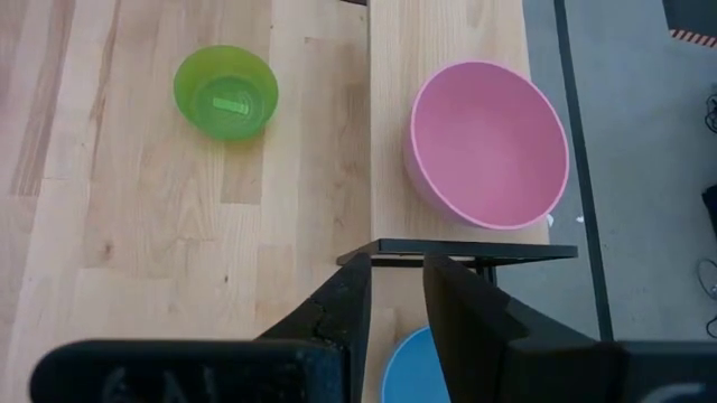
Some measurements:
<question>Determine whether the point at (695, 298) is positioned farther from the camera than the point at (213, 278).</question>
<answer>yes</answer>
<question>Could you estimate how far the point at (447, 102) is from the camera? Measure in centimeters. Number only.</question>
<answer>33.5</answer>
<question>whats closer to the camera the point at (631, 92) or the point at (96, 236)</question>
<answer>point at (96, 236)</answer>
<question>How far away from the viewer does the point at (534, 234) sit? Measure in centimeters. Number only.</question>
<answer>37.2</answer>
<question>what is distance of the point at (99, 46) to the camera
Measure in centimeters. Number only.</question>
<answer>44.2</answer>
